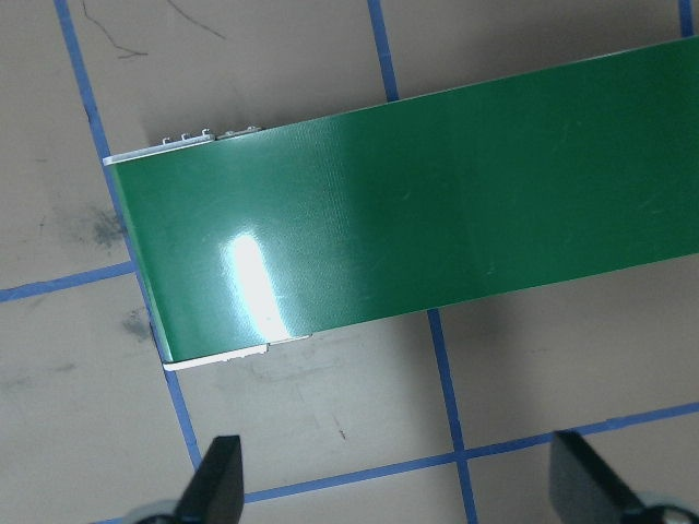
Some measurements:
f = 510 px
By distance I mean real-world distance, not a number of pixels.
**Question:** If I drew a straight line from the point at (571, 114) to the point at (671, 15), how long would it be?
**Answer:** Roughly 14.9 cm

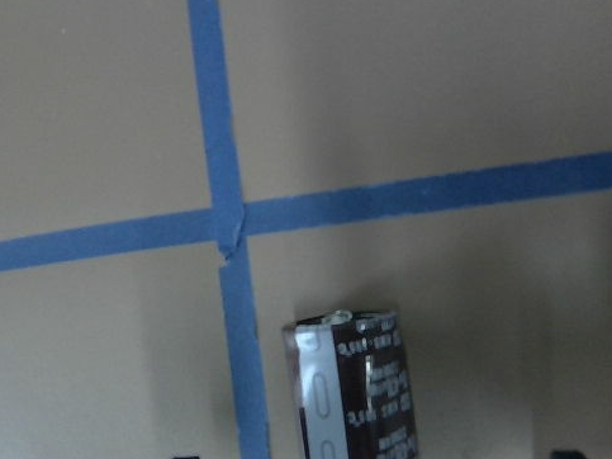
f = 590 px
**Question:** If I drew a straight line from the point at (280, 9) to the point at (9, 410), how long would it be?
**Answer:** Roughly 15.4 cm

